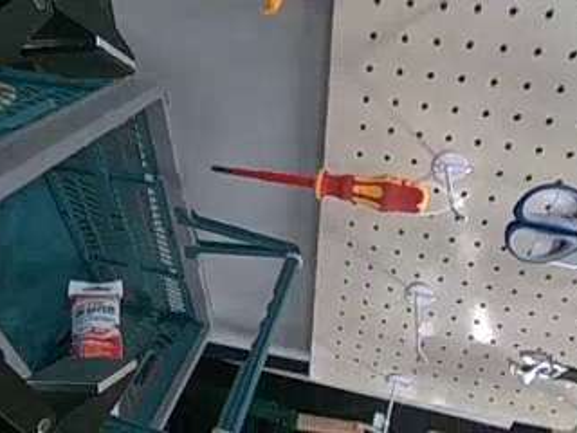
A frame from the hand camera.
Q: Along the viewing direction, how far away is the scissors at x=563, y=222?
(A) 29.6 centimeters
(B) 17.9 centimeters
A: (A) 29.6 centimeters
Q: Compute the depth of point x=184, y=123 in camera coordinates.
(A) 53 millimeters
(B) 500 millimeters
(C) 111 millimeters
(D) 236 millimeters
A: (B) 500 millimeters
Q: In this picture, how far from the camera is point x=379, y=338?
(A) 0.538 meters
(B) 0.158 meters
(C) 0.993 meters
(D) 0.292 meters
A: (A) 0.538 meters
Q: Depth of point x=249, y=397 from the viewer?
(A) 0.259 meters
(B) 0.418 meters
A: (A) 0.259 meters
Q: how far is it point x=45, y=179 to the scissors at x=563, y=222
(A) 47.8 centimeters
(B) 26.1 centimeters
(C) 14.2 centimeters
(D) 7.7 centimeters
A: (A) 47.8 centimeters
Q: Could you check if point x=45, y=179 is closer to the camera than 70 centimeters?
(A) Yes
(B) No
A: (A) Yes
